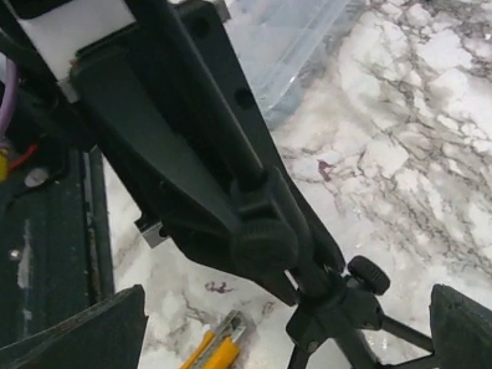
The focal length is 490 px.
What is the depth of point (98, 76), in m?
0.180
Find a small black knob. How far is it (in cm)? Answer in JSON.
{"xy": [363, 268], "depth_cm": 22.0}
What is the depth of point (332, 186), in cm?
40.6
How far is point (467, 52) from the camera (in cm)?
44.2
